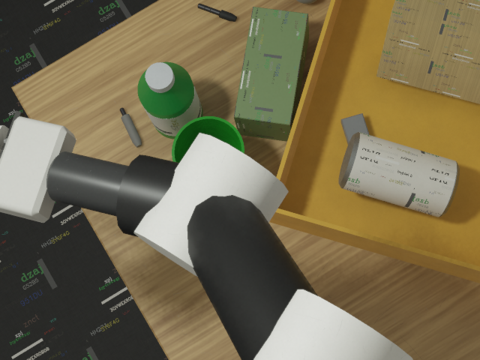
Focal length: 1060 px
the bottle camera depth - 115.2 cm
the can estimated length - 12.9 cm
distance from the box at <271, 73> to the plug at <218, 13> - 13.9 cm
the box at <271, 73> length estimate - 14.8 cm
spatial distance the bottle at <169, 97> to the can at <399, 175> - 26.4 cm
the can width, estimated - 6.4 cm
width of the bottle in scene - 5.9 cm
